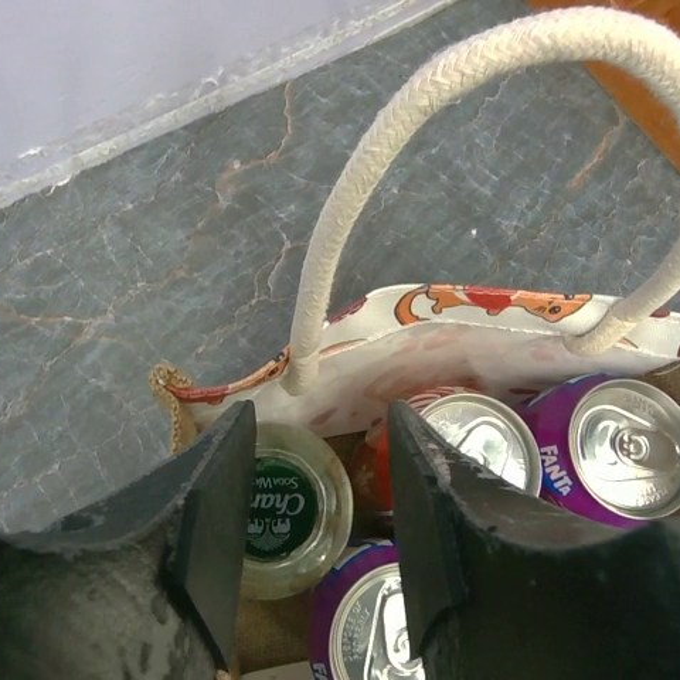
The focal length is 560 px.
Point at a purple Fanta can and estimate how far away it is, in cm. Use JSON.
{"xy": [619, 445], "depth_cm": 21.3}
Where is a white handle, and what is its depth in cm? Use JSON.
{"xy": [635, 43], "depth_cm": 10.2}
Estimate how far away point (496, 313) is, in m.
0.197
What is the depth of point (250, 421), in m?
0.134
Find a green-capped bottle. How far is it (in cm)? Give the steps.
Location: (298, 560)
Opposite edges: (292, 594), (309, 430)
Span in pixels = √((309 - 292)² + (594 - 430)²) = 165 px
Actual span ≈ 5.5 cm
Depth = focal length · actual span / span in pixels = 560 · 5.5 / 165 = 18.7 cm
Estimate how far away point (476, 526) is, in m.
0.070
